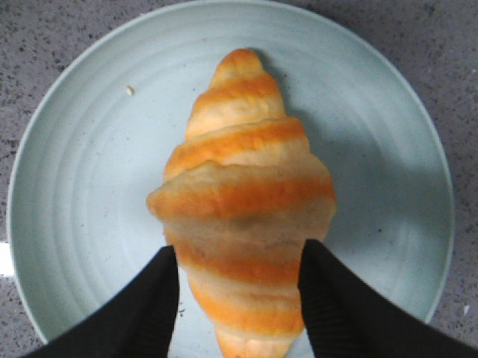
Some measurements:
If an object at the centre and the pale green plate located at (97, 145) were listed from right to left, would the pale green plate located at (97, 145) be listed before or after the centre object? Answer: after
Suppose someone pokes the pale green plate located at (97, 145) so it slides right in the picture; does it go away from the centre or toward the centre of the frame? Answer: toward the centre
